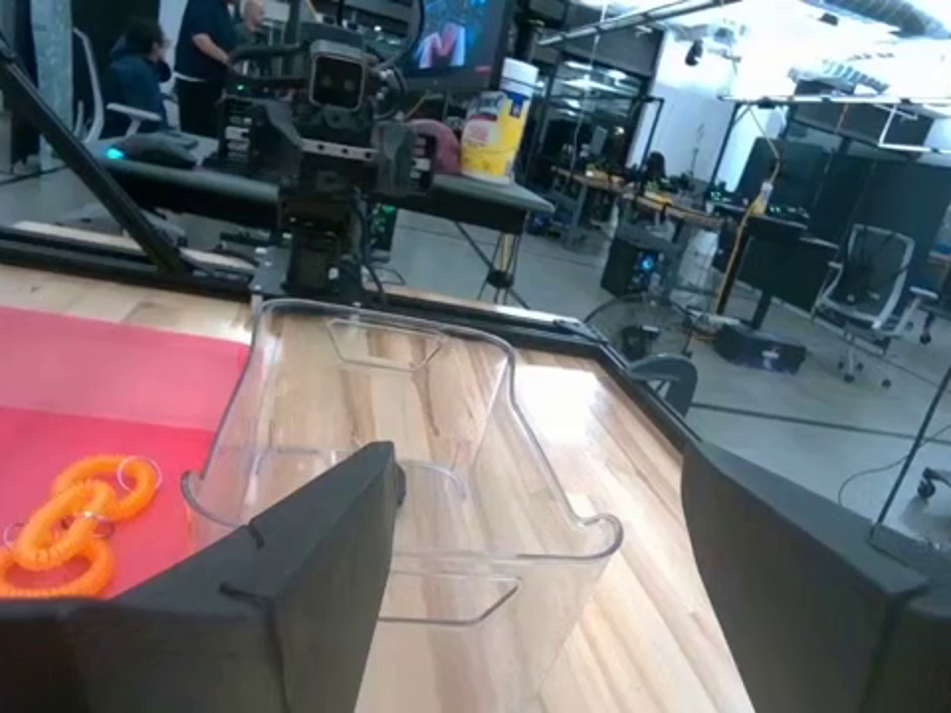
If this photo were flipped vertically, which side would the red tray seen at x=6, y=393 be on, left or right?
left
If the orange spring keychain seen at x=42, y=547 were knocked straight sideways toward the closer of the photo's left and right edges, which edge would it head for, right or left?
left
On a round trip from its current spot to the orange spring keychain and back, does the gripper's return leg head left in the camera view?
no
